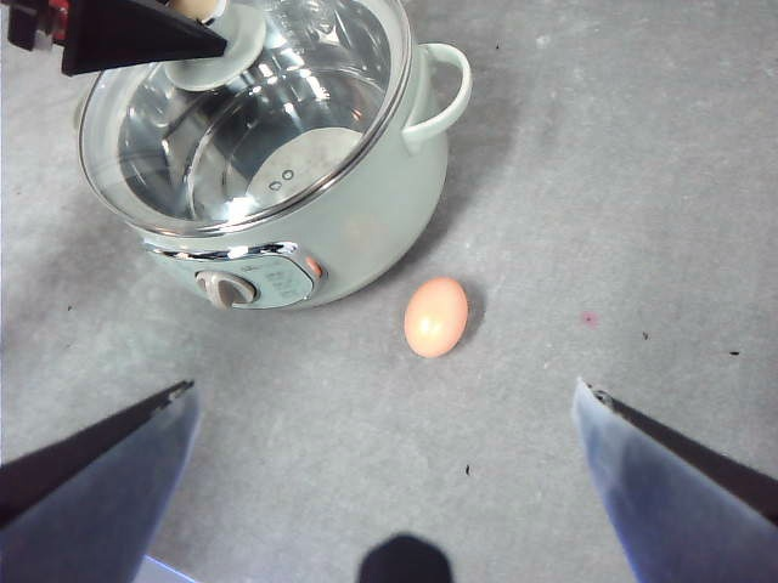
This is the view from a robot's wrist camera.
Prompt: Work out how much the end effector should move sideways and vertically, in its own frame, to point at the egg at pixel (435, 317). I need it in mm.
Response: Aligning the claw with the egg at pixel (435, 317) in the tool frame takes 26 mm right and 79 mm down.

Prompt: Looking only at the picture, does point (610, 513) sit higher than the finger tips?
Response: No.

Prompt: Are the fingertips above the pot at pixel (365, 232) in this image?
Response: No.

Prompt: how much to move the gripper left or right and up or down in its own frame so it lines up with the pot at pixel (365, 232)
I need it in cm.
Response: Move the gripper 2.1 cm left and 2.3 cm down.

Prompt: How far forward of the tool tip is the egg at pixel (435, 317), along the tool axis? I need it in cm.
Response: About 22.3 cm along the axis.

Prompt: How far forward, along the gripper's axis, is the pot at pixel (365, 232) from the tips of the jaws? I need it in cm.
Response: The pot at pixel (365, 232) is 23.5 cm ahead.

